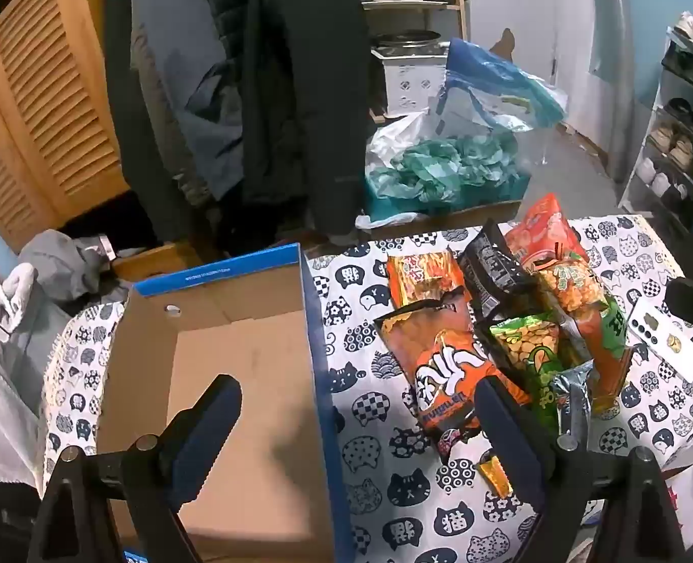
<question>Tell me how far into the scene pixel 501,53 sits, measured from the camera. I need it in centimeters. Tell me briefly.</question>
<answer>About 115.9 centimetres from the camera.</answer>
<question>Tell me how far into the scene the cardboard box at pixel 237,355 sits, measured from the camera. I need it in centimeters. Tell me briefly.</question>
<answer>About 36.9 centimetres from the camera.</answer>
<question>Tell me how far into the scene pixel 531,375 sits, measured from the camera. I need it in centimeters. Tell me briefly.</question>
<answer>About 24.5 centimetres from the camera.</answer>
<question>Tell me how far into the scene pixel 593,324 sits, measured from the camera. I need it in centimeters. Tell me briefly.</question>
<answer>About 22.6 centimetres from the camera.</answer>
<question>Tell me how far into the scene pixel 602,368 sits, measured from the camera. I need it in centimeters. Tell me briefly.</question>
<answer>About 22.0 centimetres from the camera.</answer>
